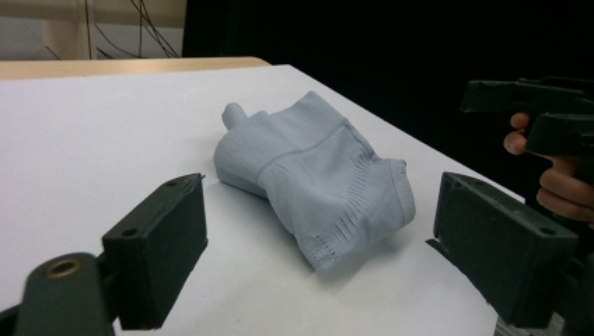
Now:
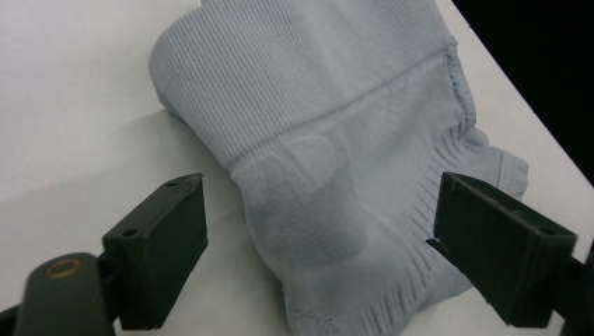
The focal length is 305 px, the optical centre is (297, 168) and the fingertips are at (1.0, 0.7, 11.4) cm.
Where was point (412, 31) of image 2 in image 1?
[325, 120]
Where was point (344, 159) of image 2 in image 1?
[307, 171]
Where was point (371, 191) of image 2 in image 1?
[327, 186]
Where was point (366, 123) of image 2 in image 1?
[315, 159]
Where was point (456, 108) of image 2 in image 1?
[359, 146]
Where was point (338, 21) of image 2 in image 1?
[290, 124]
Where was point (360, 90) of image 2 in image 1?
[308, 147]
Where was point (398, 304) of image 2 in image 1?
[349, 222]
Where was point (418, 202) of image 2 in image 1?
[351, 186]
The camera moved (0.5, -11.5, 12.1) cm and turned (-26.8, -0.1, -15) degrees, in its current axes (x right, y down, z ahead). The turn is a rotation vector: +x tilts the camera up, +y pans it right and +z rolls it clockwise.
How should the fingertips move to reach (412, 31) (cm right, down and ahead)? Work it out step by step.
In image 1: (325, 120)
Lens distortion: small
With the camera's turn undone = (325, 120) rotated by (26.8, 0.1, 15) degrees = (367, -37)
Shift in y = -37 - 31 = -68 px
Pixels from centre = -37 - 168 = -205 px
Depth = (focal length * move down - pixels from centre * move ahead) / shift = (305 * (-11.5) - (-205) * 12.1) / (-68) = (-3507.5 - (-2480.5)) / (-68) = -1027 / (-68) = 15.1 cm
Right of the camera = (x - centre x) * depth / focal length = (412 - 297) * 15.1 / 305 = 5.7 cm
Down from the camera = (y - centre y) * depth / focal length = (31 - 168) * 15.1 / 305 = -6.8 cm
Offset = (right, down, depth) - fingertips = (5.7, -6.8, 15.1) - (1.0, 0.7, 11.4) = (4.7, -7.5, 3.7) cm
Would the fingertips close on that exact spot? no
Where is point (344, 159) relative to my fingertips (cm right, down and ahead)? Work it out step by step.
In image 1: (307, 171)
Lens distortion: small
With the camera's turn undone = (307, 171) rotated by (26.8, 0.1, 15) degrees = (328, 23)
Shift in y = 23 - 159 = -136 px
Pixels from centre = 23 - 168 = -145 px
Depth = (focal length * move down - pixels from centre * move ahead) / shift = (305 * (-11.5) - (-145) * 12.1) / (-136) = (-3507.5 - (-1754.5)) / (-136) = -1753 / (-136) = 12.9 cm
Right of the camera = (x - centre x) * depth / focal length = (344 - 297) * 12.9 / 305 = 2.0 cm
Down from the camera = (y - centre y) * depth / focal length = (159 - 168) * 12.9 / 305 = -0.4 cm
Offset = (right, down, depth) - fingertips = (2.0, -0.4, 12.9) - (1.0, 0.7, 11.4) = (1.0, -1.1, 1.5) cm
Would the fingertips close on that exact spot? no
